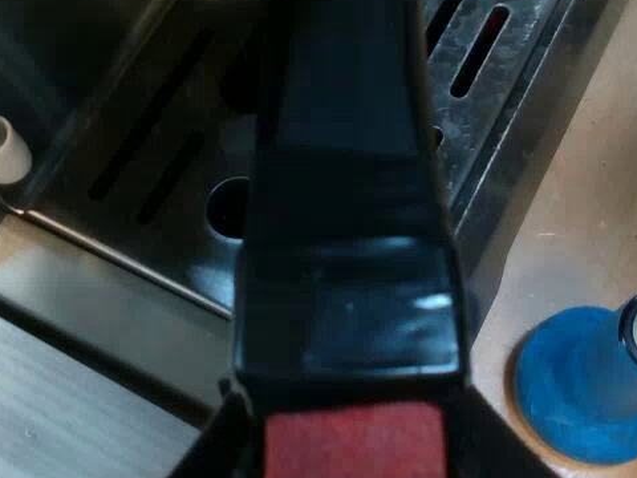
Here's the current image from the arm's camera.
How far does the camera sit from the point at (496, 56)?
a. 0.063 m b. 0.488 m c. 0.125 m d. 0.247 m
d

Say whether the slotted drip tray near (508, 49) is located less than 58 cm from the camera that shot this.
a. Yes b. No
a

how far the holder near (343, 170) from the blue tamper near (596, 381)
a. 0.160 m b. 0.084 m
a

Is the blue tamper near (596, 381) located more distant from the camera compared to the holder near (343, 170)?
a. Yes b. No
a

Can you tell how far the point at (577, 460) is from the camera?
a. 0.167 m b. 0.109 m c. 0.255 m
c

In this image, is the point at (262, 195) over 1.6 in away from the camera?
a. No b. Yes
b

